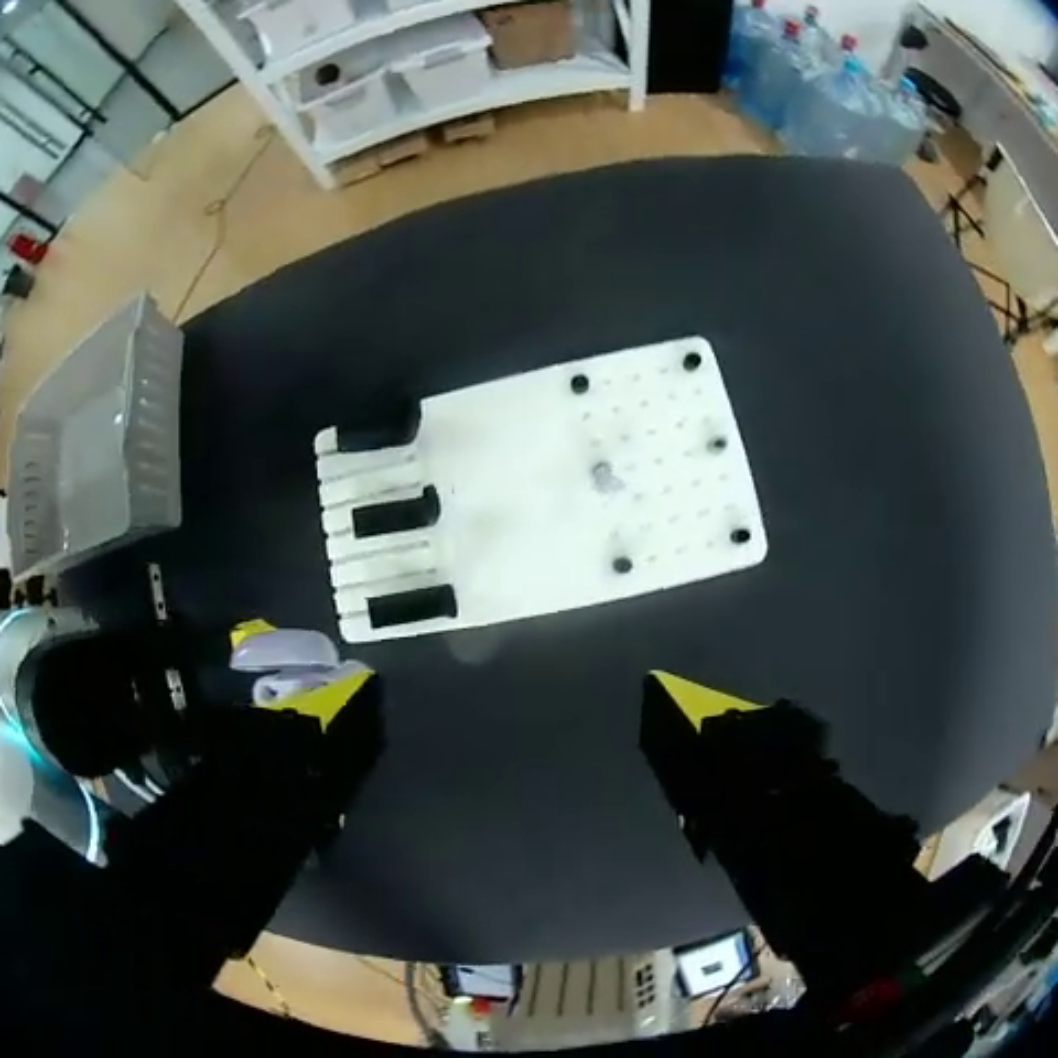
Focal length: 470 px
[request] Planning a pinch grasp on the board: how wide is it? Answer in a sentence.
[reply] The breadth of the board is about 15.8 cm.
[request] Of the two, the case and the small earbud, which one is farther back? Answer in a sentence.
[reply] Comparing how far the case and the small earbud are from the camera, the farther is the small earbud.
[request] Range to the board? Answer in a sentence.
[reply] The board has a depth from the camera of 28.7 cm.
